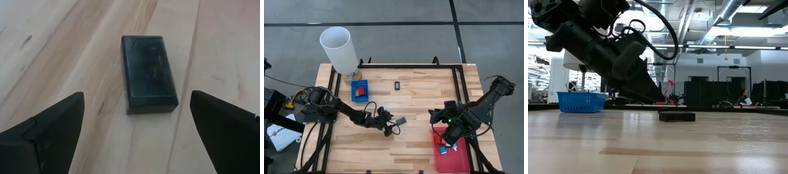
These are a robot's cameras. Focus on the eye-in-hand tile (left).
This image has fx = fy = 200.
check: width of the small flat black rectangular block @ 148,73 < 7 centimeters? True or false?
True
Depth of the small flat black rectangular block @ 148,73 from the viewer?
0.147 meters
